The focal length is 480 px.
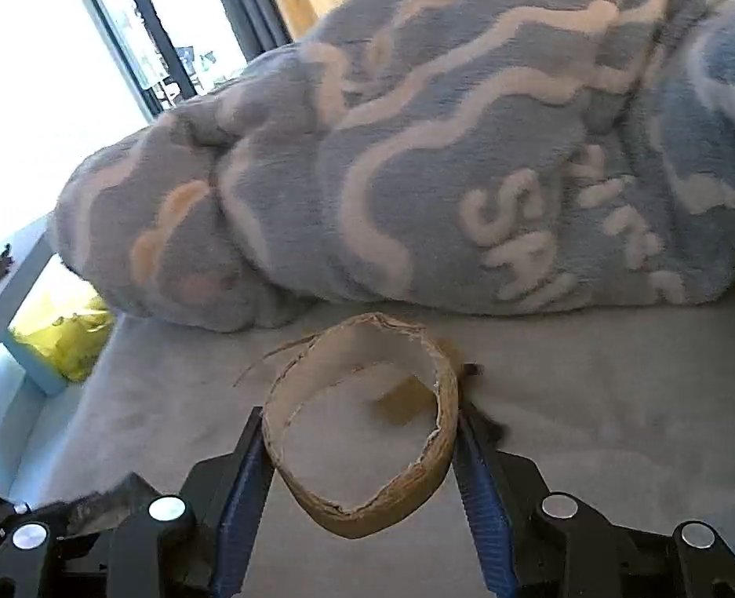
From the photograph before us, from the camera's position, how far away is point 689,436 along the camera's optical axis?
187mm

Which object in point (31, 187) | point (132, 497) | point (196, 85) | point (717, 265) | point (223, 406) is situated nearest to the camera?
point (132, 497)

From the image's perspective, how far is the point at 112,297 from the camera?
0.994 feet

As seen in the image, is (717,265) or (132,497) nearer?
(132,497)

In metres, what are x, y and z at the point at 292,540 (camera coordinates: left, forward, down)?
(0.036, 0.212, 0.117)

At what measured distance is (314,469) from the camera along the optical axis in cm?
24.3

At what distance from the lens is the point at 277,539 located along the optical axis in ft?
0.70

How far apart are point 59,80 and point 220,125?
1.82 m

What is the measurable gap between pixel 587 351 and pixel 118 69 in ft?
7.93

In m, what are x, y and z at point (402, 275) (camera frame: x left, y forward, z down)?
(-0.020, 0.266, -0.013)

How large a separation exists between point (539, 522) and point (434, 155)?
0.698 feet

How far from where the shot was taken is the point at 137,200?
282 millimetres

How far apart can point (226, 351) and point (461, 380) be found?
0.17 meters

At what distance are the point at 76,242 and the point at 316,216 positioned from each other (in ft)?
0.57

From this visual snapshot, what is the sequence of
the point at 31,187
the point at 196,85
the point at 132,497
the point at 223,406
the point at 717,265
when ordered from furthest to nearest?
1. the point at 196,85
2. the point at 31,187
3. the point at 223,406
4. the point at 717,265
5. the point at 132,497

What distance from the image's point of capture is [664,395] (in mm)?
209

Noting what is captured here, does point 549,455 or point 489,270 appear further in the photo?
point 489,270

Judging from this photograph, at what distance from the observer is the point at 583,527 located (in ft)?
0.22

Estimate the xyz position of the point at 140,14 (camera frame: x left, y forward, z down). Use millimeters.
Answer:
(1072, 1806, -1343)

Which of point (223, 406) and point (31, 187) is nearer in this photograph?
point (223, 406)

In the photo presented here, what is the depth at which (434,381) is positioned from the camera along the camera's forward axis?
0.12 meters

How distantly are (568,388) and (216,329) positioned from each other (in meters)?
0.24

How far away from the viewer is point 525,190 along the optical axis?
0.24 m
